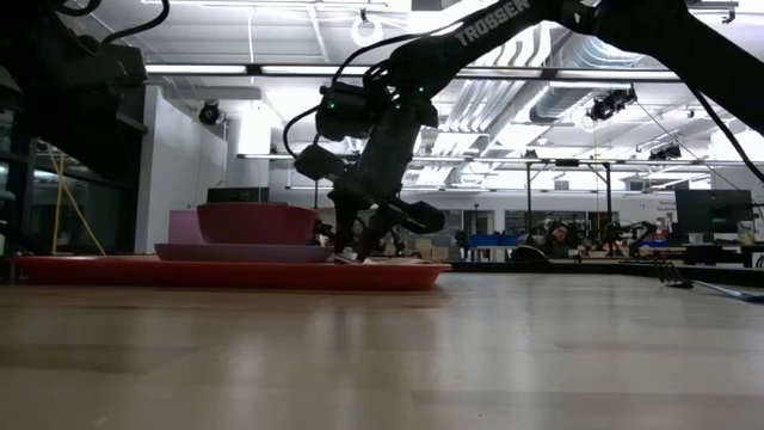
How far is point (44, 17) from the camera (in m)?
0.360
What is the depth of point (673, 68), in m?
0.433
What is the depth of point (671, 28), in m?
0.405
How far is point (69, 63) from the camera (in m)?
0.315
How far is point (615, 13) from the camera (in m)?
0.423
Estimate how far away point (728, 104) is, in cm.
41.1
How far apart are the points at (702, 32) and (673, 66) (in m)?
0.039
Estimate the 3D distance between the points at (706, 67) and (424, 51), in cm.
29.2
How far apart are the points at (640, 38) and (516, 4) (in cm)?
14.1
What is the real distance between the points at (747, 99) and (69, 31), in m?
0.665
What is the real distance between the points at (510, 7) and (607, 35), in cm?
12.0
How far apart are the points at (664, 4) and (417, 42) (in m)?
0.257
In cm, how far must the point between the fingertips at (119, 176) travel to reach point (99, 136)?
5.3
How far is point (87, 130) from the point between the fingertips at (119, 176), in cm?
6.2
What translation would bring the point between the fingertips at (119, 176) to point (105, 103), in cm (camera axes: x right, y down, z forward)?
1.6, -6.5, -4.4
